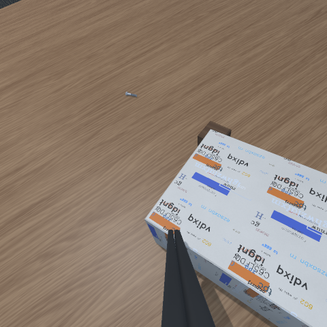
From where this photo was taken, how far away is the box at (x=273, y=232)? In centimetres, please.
Approximately 15.6 cm.
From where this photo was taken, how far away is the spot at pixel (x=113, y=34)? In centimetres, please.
Approximately 45.5 cm.
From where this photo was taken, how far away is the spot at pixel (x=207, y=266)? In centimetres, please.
Approximately 16.5 cm.
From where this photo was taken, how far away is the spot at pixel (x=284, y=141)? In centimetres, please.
Approximately 26.8 cm.
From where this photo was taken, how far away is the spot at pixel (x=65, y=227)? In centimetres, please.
Approximately 23.9 cm.
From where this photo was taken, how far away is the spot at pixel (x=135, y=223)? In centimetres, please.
Approximately 23.3 cm.
